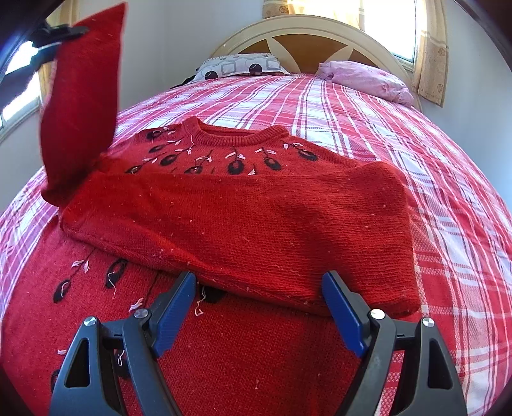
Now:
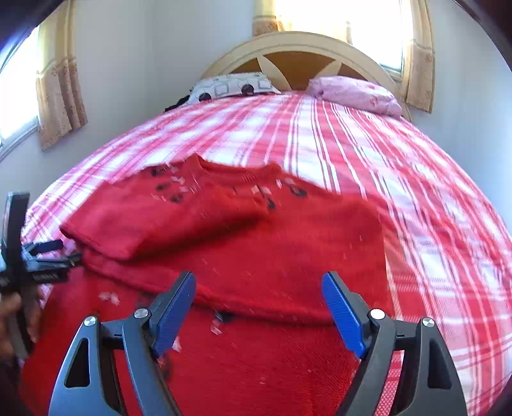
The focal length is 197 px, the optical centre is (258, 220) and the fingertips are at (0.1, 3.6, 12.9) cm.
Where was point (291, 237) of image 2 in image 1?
[300, 201]
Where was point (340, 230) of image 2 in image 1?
[359, 195]
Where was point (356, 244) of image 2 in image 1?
[379, 212]
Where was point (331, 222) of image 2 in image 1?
[348, 185]
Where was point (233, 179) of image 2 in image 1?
[235, 140]
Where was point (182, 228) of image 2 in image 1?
[173, 189]
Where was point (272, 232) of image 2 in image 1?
[277, 194]
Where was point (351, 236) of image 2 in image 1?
[372, 202]
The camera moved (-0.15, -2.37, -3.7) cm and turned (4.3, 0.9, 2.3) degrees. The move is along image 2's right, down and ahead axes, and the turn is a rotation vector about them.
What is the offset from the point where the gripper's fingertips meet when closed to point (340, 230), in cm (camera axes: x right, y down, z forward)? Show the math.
In image 1: (359, 195)
Lens distortion: too large to triangulate
Depth ≈ 19.3 cm
Right of the camera ≈ 8.6 cm
Down from the camera ≈ 1.0 cm
Offset = (right, down, depth) - fingertips = (8.6, 1.0, 19.3) - (0.1, 3.6, 12.9) = (8.5, -2.6, 6.4) cm
Would closing now pinch that exact spot? no
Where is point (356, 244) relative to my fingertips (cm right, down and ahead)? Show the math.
In image 1: (379, 212)
Lens distortion: too large to triangulate
Depth ≈ 17.7 cm
Right of the camera ≈ 9.7 cm
Down from the camera ≈ 2.4 cm
Offset = (right, down, depth) - fingertips = (9.7, 2.4, 17.7) - (0.1, 3.6, 12.9) = (9.6, -1.2, 4.8) cm
Would closing now pinch that exact spot? no
